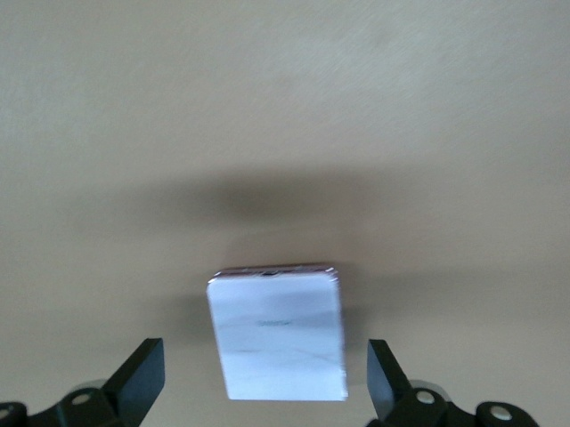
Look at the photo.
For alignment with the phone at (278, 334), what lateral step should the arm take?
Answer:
right by 0.5 cm
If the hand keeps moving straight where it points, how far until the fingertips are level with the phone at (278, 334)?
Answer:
1.9 cm
